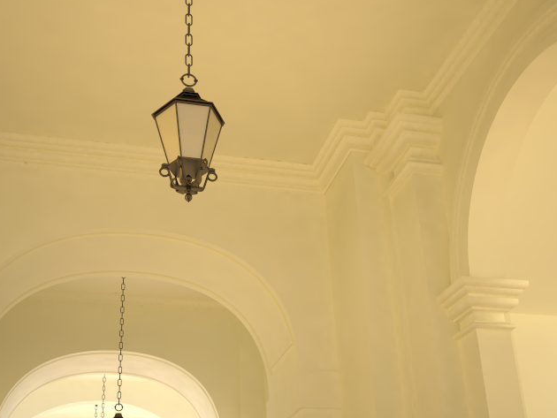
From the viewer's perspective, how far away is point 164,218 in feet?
29.6

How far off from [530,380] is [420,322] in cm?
807

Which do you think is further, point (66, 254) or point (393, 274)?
point (66, 254)

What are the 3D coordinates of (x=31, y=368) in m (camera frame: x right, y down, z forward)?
(-3.94, 2.55, 12.22)

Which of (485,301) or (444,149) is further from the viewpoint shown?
(444,149)

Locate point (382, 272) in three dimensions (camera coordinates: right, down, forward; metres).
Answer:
(1.12, 0.69, 8.27)

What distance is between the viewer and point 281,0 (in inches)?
283

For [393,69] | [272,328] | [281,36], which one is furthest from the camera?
[272,328]

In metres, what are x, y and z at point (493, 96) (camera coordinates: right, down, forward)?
(1.94, -1.00, 7.08)

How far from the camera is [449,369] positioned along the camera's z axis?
7062 mm

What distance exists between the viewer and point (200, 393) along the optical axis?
13.1 meters

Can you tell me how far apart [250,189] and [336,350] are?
2235 mm

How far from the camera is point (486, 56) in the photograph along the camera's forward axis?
24.4 feet

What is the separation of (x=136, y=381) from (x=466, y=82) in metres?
12.4

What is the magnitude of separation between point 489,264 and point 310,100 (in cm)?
269

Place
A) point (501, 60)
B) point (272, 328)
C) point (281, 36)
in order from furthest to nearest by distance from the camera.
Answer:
point (272, 328) > point (281, 36) > point (501, 60)

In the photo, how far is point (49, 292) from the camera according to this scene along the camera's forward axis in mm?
12810

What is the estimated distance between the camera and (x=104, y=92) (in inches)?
325

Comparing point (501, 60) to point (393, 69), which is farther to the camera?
point (393, 69)

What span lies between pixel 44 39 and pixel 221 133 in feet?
7.41

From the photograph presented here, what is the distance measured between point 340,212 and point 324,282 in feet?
2.80

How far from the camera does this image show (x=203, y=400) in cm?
1316

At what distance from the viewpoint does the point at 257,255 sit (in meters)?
9.12
